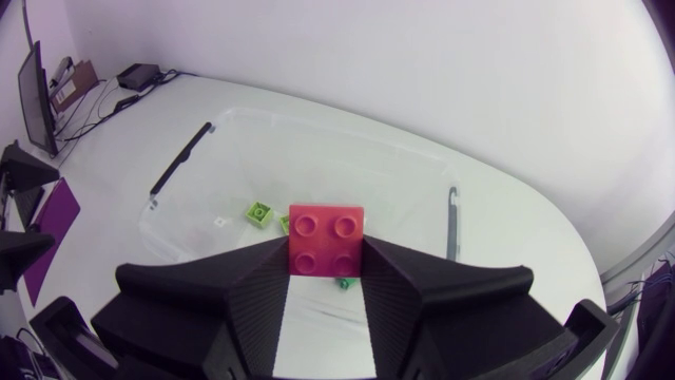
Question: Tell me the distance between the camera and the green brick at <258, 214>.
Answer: Approx. 36.2 cm

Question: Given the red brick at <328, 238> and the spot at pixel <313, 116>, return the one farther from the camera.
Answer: The spot at pixel <313, 116>

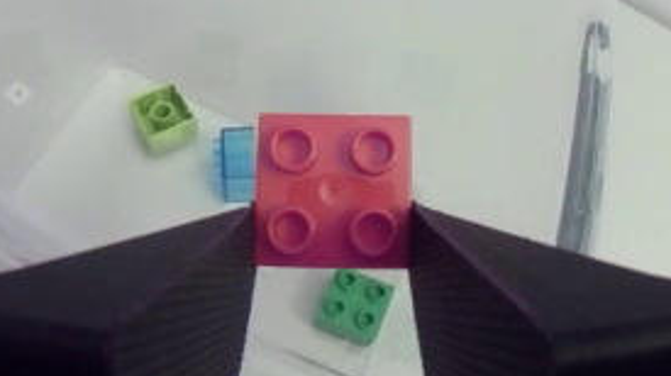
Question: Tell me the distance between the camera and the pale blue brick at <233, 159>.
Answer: Approx. 29.7 cm

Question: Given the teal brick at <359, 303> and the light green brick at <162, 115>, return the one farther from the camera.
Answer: The light green brick

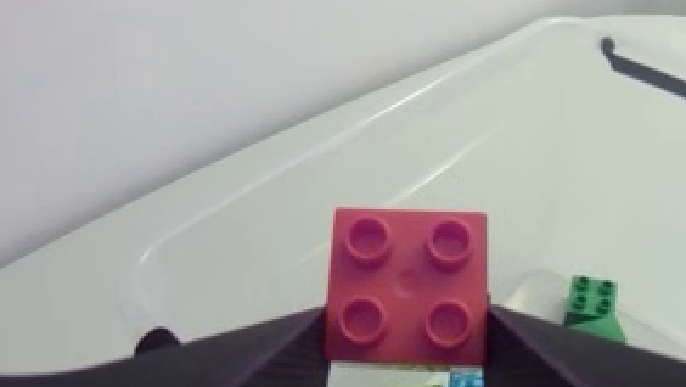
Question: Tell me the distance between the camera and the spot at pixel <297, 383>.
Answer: Approx. 8.3 cm

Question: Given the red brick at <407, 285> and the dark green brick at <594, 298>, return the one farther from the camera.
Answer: The dark green brick

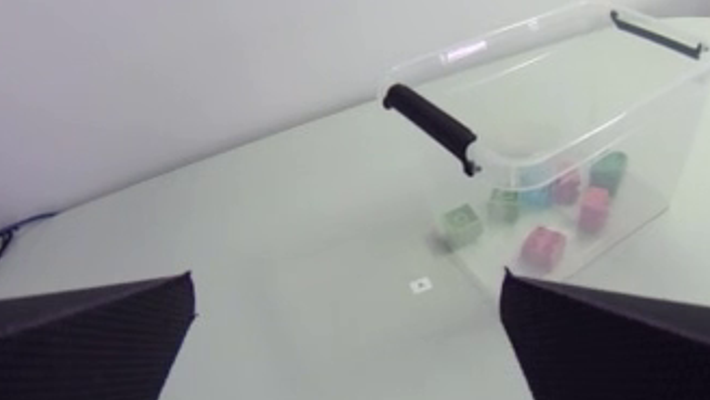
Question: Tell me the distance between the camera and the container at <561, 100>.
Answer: Approx. 49.5 cm

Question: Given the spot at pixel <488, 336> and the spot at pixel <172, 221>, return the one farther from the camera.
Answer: The spot at pixel <172, 221>

